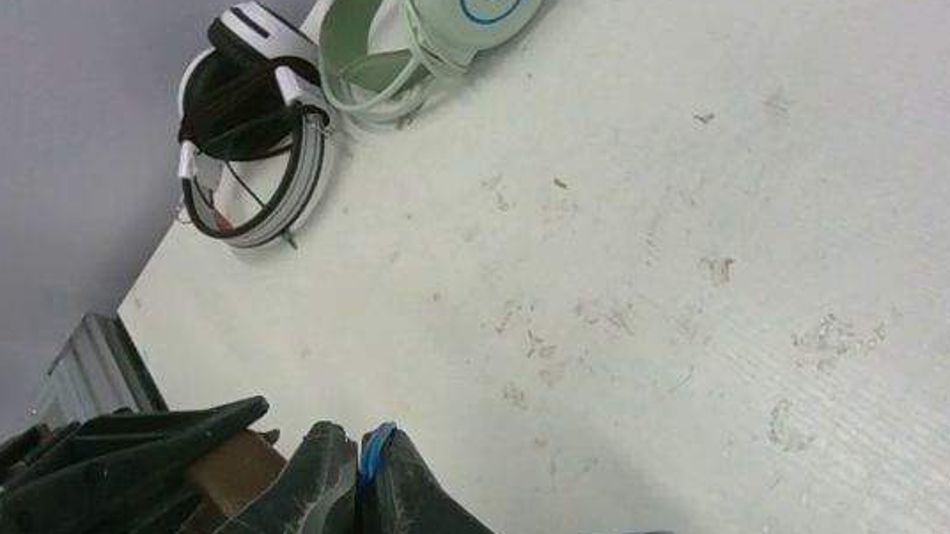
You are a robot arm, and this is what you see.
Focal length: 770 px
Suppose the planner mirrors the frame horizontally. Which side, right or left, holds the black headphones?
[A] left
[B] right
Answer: B
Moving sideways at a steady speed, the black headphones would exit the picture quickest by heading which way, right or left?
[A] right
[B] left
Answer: B
